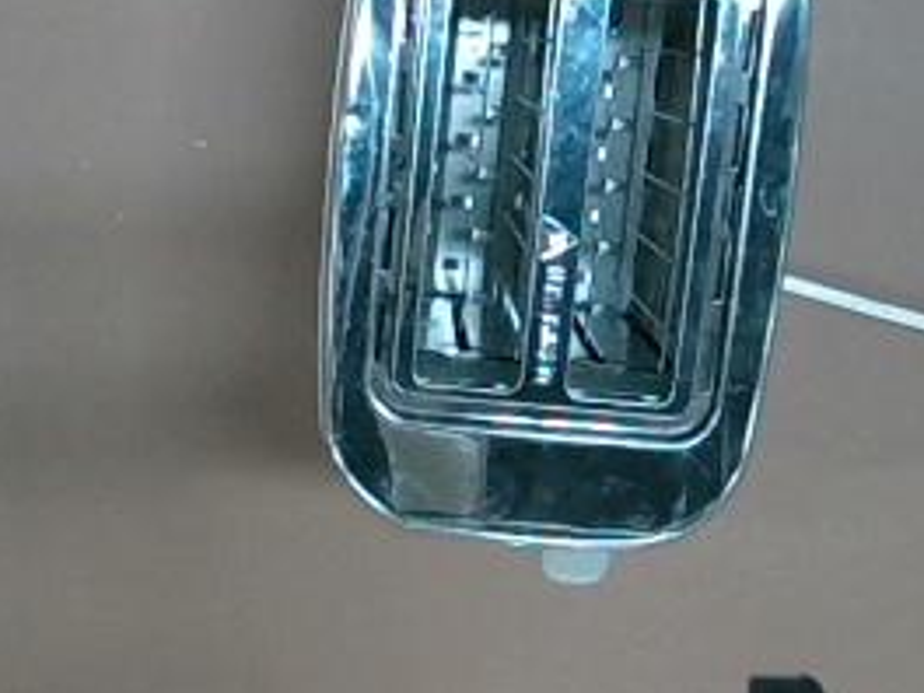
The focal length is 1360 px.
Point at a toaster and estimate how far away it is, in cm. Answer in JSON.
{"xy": [568, 222], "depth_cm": 45.0}
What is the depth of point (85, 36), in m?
0.615
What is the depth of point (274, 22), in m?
0.616
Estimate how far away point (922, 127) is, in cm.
62.6
